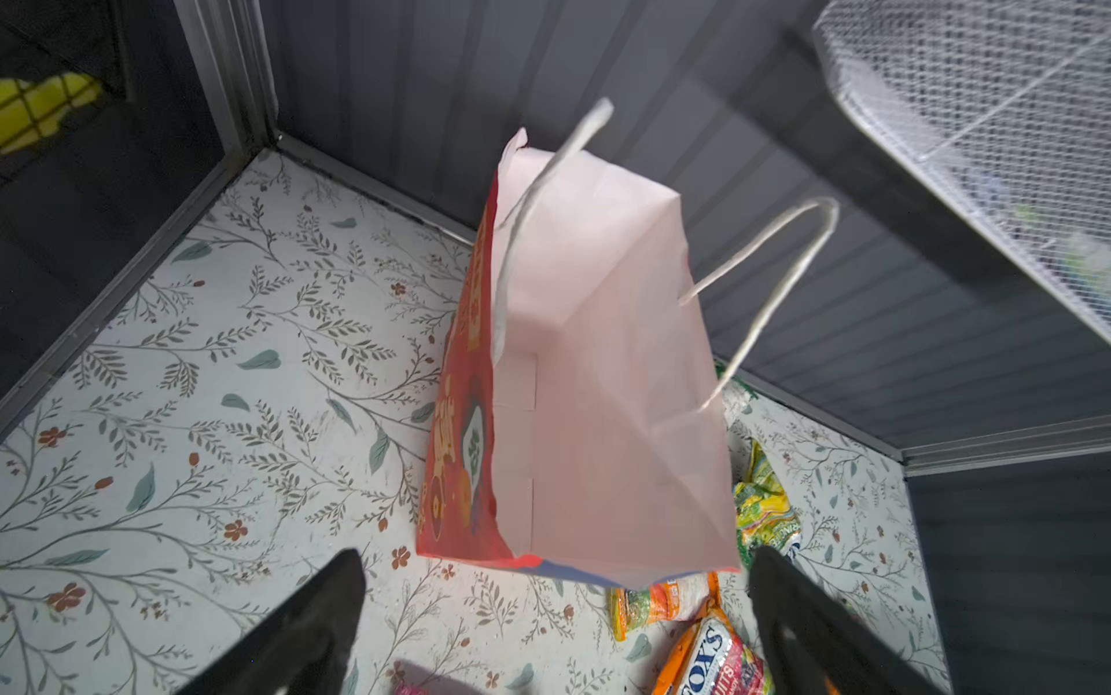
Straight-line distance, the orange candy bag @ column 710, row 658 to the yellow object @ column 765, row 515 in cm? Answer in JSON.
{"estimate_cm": 16.9}
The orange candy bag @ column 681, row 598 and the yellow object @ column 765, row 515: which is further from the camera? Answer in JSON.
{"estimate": "yellow object"}
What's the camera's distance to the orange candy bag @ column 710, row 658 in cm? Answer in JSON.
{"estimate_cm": 39.6}
